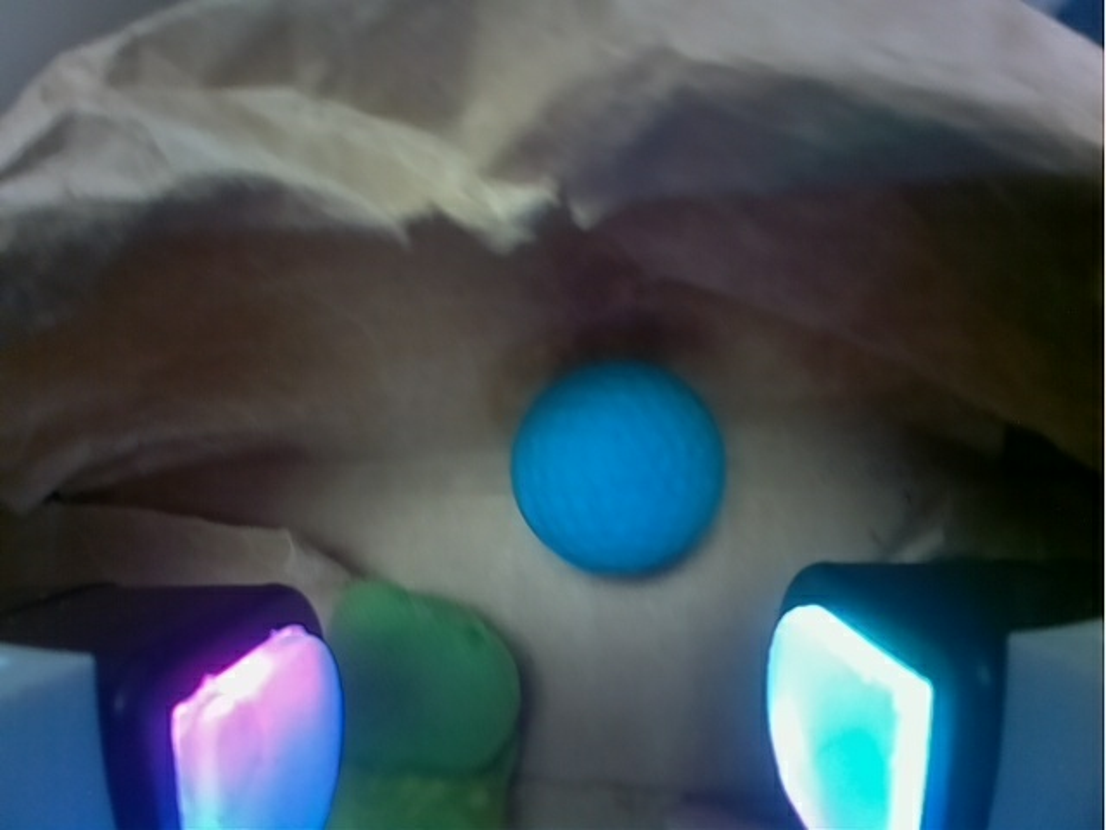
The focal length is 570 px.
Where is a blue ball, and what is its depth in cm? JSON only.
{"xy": [617, 469], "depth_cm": 9.7}
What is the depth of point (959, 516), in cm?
11.6
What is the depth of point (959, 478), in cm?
11.8
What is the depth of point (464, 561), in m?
0.129
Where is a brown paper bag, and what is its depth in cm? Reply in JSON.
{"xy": [346, 156], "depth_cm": 5.0}
